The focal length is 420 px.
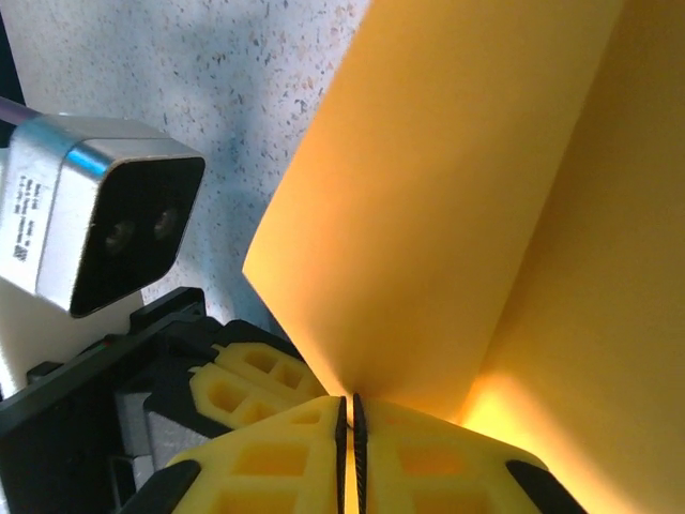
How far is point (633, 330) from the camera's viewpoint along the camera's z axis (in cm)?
7.2

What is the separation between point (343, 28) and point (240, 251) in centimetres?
10.0

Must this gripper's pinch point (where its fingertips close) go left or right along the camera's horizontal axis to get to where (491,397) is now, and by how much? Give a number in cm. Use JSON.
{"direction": "right", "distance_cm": 3.2}

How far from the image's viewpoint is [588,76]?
0.218ft

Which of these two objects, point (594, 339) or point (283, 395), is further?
point (283, 395)

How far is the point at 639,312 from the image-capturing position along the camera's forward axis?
0.233 feet

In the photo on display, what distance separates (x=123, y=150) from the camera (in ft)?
0.304

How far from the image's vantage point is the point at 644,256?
6.9cm

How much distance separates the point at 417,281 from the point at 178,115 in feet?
0.519

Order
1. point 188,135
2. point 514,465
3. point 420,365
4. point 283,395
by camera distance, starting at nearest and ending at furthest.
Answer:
1. point 514,465
2. point 420,365
3. point 283,395
4. point 188,135

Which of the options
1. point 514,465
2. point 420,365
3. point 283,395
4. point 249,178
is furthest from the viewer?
point 249,178

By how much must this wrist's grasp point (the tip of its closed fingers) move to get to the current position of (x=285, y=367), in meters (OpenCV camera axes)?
(-0.021, 0.000, 0.045)

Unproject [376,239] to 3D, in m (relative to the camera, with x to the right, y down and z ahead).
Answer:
(0.006, -0.004, 0.080)

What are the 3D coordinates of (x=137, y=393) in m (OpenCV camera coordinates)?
(-0.054, 0.035, 0.109)

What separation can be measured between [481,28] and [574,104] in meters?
0.020

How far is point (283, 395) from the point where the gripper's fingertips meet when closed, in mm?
38

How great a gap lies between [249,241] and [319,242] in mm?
91

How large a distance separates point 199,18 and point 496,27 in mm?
131

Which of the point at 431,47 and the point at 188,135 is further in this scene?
the point at 188,135

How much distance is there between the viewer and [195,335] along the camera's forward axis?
13.4 cm

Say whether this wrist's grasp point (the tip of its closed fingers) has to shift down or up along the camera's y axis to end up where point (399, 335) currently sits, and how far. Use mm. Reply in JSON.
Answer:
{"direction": "up", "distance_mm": 19}

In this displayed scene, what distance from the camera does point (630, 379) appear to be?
0.243ft

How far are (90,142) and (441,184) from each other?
74 mm

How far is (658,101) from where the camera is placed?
65 mm

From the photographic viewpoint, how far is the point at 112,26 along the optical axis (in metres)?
0.223

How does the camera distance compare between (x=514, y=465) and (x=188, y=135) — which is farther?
(x=188, y=135)

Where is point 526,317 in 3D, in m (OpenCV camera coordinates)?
(0.036, 0.011, 0.083)
